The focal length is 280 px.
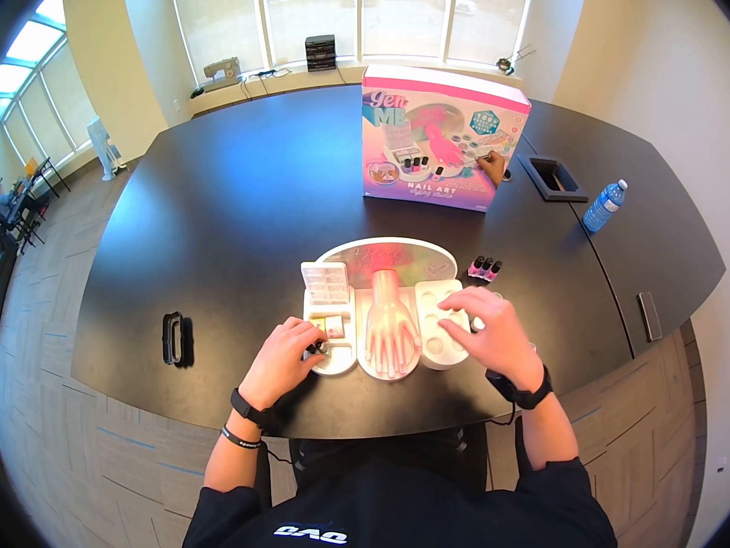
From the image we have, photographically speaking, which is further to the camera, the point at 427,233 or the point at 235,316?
the point at 427,233

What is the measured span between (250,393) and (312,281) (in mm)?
206

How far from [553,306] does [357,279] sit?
0.440 metres

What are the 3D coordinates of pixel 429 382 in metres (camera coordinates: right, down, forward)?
(0.113, 0.195, 0.467)

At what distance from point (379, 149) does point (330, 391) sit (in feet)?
1.554

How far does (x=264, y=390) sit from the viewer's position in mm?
340

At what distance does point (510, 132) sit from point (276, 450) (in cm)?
140.1

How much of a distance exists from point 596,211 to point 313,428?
0.880 meters

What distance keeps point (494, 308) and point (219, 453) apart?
0.437 metres

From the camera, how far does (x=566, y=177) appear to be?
0.745m

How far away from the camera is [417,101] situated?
422 mm

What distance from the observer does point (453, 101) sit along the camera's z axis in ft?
1.336

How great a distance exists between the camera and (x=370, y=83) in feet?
1.328

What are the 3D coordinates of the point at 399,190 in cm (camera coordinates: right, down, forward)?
(8.0, -19.4, 62.6)

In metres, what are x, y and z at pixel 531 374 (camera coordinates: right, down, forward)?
(0.204, 0.125, 0.285)

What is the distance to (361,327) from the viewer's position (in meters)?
0.490

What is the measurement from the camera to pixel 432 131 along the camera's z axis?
0.471 meters

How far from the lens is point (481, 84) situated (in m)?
0.388

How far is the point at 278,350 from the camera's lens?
36.7 centimetres

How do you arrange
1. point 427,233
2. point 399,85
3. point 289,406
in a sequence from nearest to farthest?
point 399,85 < point 289,406 < point 427,233

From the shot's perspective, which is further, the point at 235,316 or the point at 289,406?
the point at 235,316

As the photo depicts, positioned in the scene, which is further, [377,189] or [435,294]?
[377,189]

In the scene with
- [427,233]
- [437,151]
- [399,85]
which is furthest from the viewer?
[427,233]
